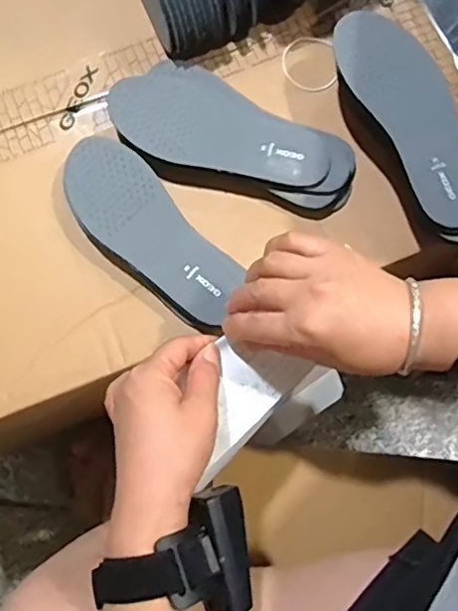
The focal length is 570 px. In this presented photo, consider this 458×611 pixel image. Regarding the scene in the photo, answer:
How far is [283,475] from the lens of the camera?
502 mm

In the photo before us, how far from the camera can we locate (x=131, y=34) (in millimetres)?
528

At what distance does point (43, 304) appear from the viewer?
1.593ft

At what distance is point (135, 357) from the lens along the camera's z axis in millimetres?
471

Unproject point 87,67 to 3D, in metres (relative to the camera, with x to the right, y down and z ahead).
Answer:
(-0.130, -0.220, 0.515)

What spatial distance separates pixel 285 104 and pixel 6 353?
32.3 cm

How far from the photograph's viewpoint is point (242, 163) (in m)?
0.47

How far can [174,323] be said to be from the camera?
0.47 m

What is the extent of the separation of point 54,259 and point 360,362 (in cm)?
28.1

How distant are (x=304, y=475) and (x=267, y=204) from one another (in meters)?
0.23

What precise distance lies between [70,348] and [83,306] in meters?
0.04

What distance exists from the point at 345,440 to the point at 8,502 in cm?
45.1

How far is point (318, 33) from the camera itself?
522 mm

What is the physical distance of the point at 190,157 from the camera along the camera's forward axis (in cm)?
47.3

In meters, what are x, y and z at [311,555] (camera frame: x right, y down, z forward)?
(0.068, 0.204, 0.486)

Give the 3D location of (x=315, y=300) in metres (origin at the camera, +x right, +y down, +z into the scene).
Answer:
(0.050, -0.003, 0.332)

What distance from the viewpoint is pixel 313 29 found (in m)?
0.52

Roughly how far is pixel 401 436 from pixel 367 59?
513 mm

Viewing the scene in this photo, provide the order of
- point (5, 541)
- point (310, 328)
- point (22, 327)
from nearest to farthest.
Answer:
point (310, 328), point (22, 327), point (5, 541)

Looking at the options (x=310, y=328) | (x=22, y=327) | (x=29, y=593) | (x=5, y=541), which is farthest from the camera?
(x=5, y=541)

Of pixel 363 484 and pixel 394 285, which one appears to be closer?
pixel 394 285

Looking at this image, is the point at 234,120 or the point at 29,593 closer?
the point at 29,593

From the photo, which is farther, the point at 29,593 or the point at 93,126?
the point at 93,126
